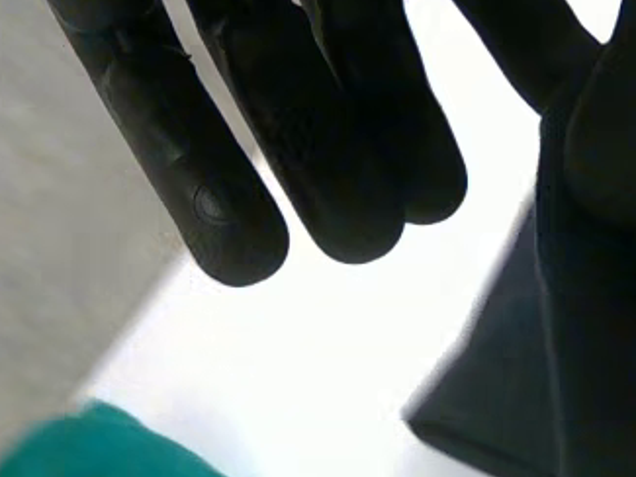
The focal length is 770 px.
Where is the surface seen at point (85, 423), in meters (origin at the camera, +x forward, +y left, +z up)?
(0.443, 0.126, -0.102)

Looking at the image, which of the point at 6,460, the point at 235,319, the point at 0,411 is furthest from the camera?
the point at 0,411

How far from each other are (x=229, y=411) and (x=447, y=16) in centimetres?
35.1

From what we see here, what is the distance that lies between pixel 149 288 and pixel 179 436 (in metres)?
0.23

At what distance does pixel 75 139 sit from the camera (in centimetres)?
68.0

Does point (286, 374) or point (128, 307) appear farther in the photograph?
point (128, 307)

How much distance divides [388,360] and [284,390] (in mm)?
83

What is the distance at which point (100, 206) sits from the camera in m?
0.70

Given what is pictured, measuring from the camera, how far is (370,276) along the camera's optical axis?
46.7 centimetres

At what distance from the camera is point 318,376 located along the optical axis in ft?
1.46

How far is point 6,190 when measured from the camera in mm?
664

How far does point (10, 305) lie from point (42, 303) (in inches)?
0.92

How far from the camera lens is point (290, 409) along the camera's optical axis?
1.460ft

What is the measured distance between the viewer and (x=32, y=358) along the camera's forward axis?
691 mm

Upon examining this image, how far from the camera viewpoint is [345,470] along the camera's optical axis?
0.38 m

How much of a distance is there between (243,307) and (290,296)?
56mm

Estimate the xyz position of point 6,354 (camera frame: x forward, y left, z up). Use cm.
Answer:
(68.2, 25.5, -9.8)

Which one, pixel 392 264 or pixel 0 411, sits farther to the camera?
pixel 0 411

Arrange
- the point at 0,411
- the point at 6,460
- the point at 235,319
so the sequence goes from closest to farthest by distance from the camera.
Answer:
the point at 6,460 < the point at 235,319 < the point at 0,411

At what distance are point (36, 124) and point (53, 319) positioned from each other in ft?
0.54

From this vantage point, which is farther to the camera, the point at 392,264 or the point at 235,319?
the point at 235,319

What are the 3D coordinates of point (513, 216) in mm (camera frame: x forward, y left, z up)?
(400, -104, 12)

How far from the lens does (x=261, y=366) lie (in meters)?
0.50
